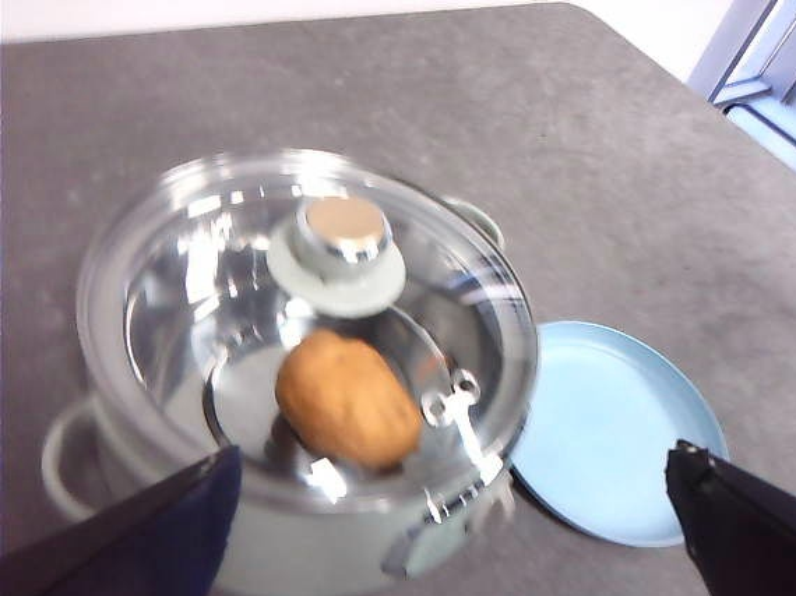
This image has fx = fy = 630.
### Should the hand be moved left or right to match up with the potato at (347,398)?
left

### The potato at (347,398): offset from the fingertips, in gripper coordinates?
Left: 0.062 m, down: 0.085 m and forward: 0.205 m.

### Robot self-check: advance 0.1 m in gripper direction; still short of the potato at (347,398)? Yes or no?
Yes.

